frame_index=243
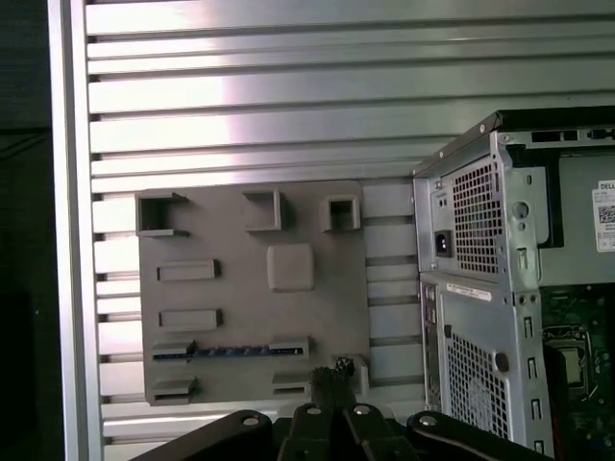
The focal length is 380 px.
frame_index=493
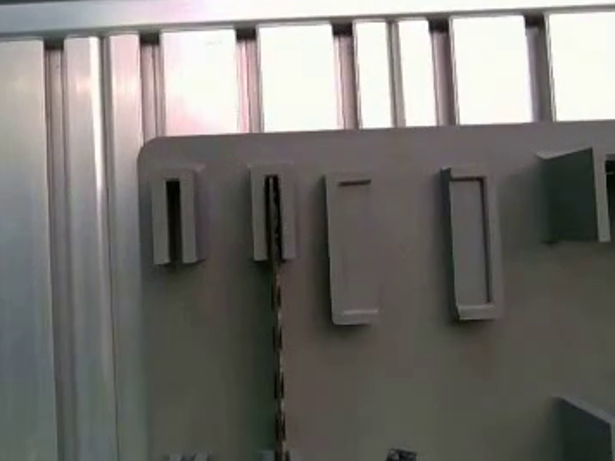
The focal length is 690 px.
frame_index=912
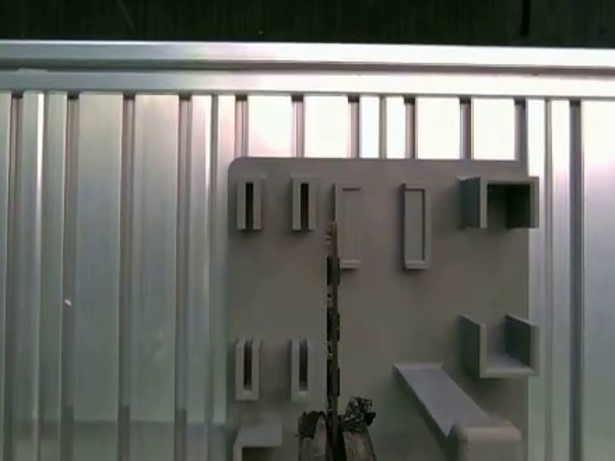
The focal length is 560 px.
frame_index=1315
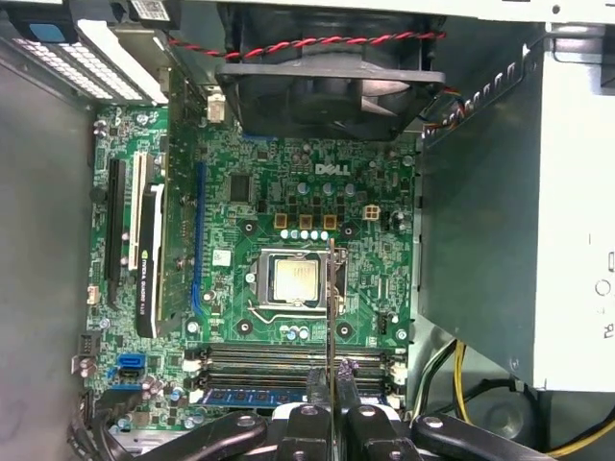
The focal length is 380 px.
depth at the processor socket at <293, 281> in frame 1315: 28.1 centimeters
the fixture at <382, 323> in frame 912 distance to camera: 38.5 centimeters
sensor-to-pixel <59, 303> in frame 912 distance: 38.2 centimeters
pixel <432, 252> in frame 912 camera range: 38.5 centimeters
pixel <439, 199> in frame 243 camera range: 34.6 centimeters
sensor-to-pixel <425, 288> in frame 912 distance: 38.5 centimeters
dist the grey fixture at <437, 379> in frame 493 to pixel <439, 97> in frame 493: 11.3 centimeters
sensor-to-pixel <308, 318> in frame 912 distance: 38.3 centimeters
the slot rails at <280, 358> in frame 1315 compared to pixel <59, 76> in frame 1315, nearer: pixel <59, 76> in frame 1315
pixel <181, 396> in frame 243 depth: 34.4 centimeters
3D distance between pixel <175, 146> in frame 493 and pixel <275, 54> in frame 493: 5.6 centimeters
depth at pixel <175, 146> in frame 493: 26.5 centimeters
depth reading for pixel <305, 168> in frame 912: 38.0 centimeters
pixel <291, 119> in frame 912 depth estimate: 38.6 centimeters
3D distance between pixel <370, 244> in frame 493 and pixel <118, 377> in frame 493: 11.3 centimeters
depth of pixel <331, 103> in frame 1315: 18.1 centimeters
